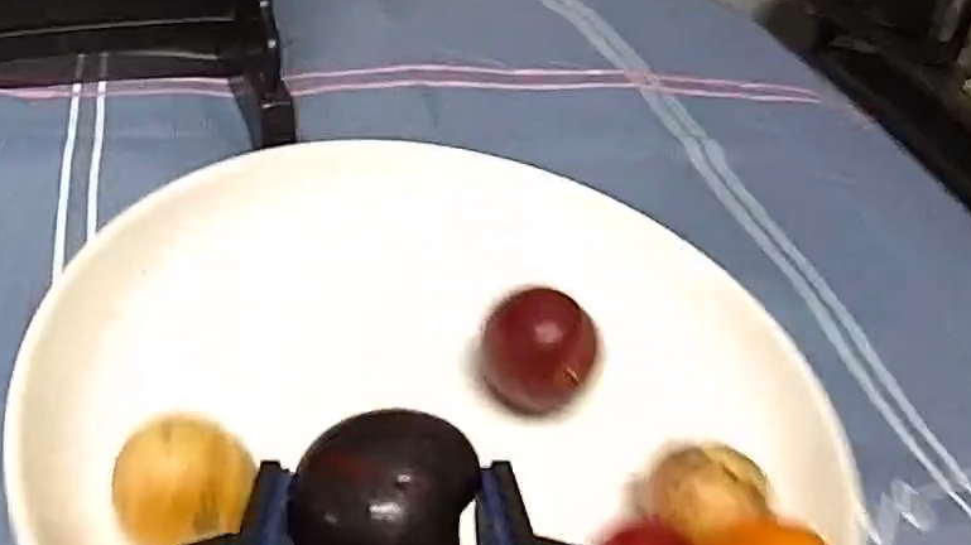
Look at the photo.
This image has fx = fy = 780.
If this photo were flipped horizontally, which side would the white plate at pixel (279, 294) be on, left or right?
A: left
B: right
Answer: B
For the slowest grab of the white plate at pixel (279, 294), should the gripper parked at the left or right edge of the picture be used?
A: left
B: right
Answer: B
